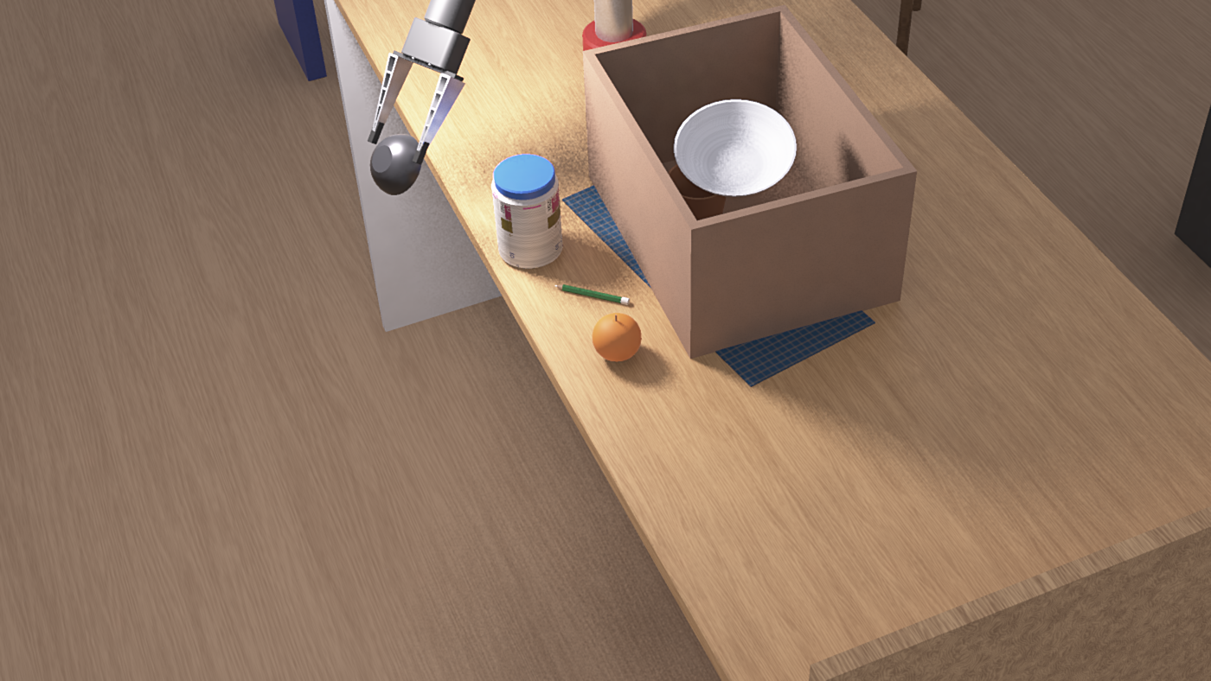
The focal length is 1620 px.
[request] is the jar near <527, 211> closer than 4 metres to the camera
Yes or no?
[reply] Yes
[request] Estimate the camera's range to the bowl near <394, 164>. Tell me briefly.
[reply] Roughly 2.18 metres from the viewpoint.
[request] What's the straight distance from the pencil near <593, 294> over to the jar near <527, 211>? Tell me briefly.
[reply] approx 0.14 metres
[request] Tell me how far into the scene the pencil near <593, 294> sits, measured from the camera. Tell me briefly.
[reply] About 2.17 metres.
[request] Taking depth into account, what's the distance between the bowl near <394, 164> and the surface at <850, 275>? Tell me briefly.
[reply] Roughly 0.63 metres in a straight line.
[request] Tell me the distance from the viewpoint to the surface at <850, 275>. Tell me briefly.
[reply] Roughly 2.09 metres from the viewpoint.
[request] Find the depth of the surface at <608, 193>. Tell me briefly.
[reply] Roughly 2.28 metres from the viewpoint.
